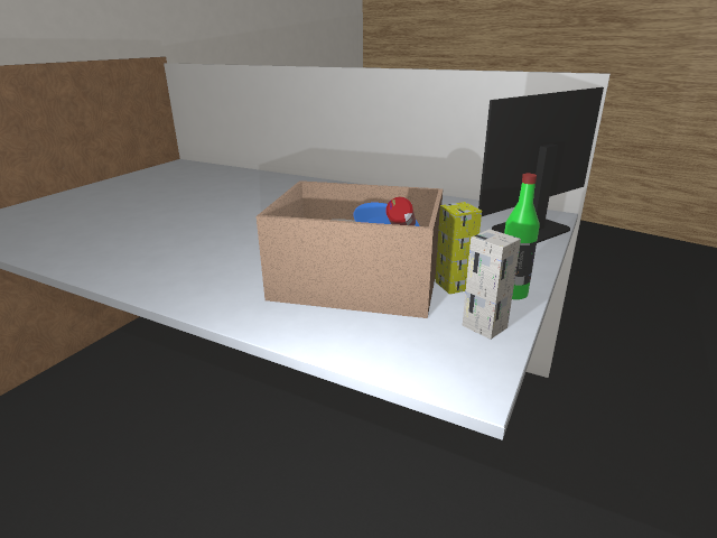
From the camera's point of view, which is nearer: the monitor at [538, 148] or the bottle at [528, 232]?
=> The bottle.
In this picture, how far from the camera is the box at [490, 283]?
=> 99 cm.
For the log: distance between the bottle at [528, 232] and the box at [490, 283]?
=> 20 cm.
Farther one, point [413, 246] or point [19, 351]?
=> Point [19, 351].
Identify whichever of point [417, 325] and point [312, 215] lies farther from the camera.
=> Point [312, 215].
